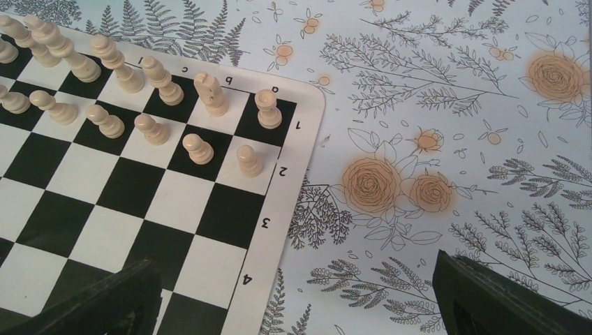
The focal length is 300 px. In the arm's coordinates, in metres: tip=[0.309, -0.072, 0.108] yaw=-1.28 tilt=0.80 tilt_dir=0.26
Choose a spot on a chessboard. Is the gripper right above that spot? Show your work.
Chessboard: at (112, 202)
Spot straight below the gripper: (300, 280)
Gap right in the image ≈ -0.129 m
Gap up in the image ≈ 0.049 m
Image right, in the arm's axes = (cos(yaw), sin(yaw)) = (cos(-1.28), sin(-1.28)) = (0.287, -0.958)
Image up, in the arm's axes = (-sin(yaw), cos(yaw)) = (0.958, 0.287)
Move = gap right × image right + gap up × image up = -0.129 × (0.287, -0.958) + 0.049 × (0.958, 0.287) = (0.010, 0.138) m
New position = tip + move = (0.309, -0.072) + (0.010, 0.138) = (0.319, 0.066) m
Distance to move = √(0.010² + 0.138²) = 0.138 m
Lined up (within 0.02 m)? 0.138 ≥ 0.02, so no
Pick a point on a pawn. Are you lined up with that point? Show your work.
Pawn: at (62, 112)
Spot straight below the gripper: (300, 280)
Gap right in the image ≈ -0.175 m
Gap up in the image ≈ 0.115 m
Image right, in the arm's axes = (cos(yaw), sin(yaw)) = (cos(-1.28), sin(-1.28)) = (0.287, -0.958)
Image up, in the arm's axes = (-sin(yaw), cos(yaw)) = (0.958, 0.287)
Move = gap right × image right + gap up × image up = -0.175 × (0.287, -0.958) + 0.115 × (0.958, 0.287) = (0.060, 0.201) m
New position = tip + move = (0.309, -0.072) + (0.060, 0.201) = (0.369, 0.129) m
Distance to move = √(0.060² + 0.201²) = 0.210 m
Lined up (within 0.02 m)? 0.210 ≥ 0.02, so no
